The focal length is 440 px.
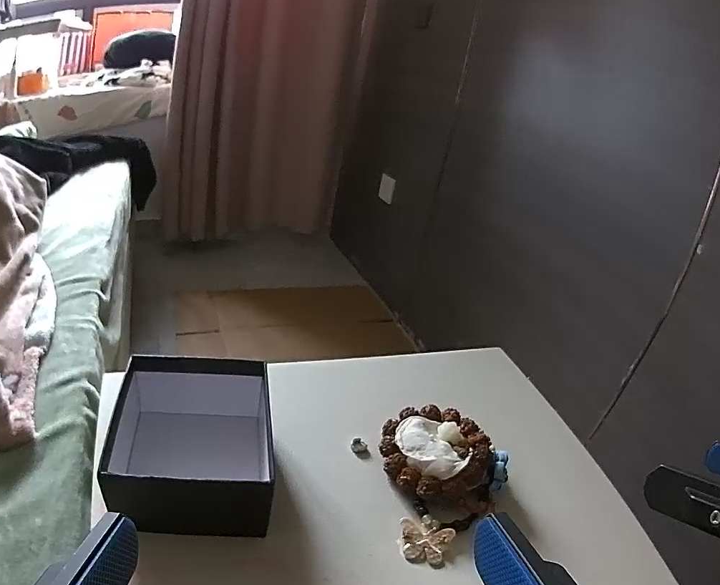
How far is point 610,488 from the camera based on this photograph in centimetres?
33.8

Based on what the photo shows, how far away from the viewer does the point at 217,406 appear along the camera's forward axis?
32.1 cm

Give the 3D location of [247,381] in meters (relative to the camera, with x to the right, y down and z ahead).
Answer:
(-0.084, 0.065, 0.315)

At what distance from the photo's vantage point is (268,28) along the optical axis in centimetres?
133.7

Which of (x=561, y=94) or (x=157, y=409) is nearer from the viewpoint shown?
(x=157, y=409)

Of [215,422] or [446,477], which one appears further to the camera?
[215,422]

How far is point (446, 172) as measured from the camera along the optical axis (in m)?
1.168

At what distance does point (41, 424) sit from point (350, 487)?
0.258m

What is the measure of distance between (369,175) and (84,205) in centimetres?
103.7

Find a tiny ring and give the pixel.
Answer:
[358, 444]

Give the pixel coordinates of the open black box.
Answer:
(190, 445)

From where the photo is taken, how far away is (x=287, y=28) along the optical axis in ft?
4.481

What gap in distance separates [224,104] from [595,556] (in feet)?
5.119

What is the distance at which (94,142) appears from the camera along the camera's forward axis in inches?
40.15

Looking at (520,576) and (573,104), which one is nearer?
(520,576)

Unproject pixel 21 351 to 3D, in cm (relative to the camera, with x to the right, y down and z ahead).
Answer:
(-31.4, 3.8, 32.3)

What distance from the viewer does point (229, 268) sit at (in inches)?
60.24

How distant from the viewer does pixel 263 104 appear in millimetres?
1464

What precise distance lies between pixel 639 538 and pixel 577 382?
1.698 ft
